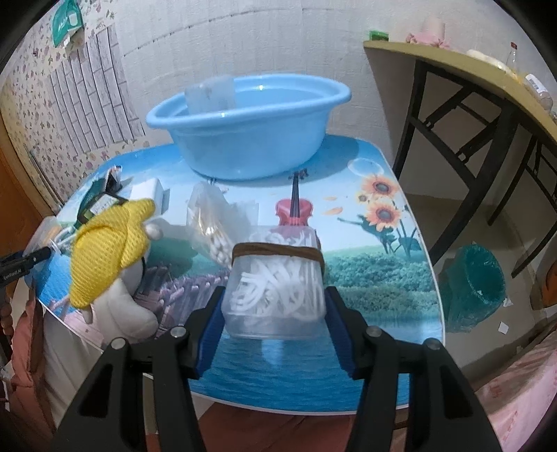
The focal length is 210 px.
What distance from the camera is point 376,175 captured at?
0.238m

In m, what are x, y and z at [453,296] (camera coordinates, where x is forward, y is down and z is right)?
(0.518, 0.212, 0.601)

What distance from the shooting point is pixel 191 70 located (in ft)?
1.793

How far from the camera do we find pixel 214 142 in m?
0.179

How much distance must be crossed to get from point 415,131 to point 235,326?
927 mm

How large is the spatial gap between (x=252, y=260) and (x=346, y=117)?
2.485 ft

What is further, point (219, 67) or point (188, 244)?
point (219, 67)

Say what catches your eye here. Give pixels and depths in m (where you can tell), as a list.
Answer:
- blue basin [249, 121]: 0.154 m
- side table [470, 80]
- yellow mesh hat [108, 250]

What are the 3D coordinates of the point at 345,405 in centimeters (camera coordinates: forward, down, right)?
(9.1, 10.2, 4.1)

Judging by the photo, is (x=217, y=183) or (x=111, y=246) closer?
(x=111, y=246)

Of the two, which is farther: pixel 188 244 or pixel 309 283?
pixel 188 244

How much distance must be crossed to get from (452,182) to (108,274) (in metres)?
1.256

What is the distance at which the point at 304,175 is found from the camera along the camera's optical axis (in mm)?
242

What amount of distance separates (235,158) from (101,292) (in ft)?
0.550

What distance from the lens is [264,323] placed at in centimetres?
10.0

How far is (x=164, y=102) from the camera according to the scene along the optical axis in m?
0.231

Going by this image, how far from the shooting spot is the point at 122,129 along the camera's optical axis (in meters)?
0.710

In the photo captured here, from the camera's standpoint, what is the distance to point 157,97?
0.617 m
